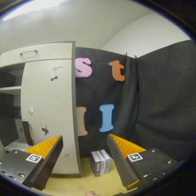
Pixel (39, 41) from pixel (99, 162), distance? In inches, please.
112.2 in
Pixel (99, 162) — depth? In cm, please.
43.8 cm
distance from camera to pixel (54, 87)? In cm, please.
35.3 cm
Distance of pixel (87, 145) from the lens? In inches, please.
29.9 in
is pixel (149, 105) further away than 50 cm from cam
yep
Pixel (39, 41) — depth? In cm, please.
145.7 cm
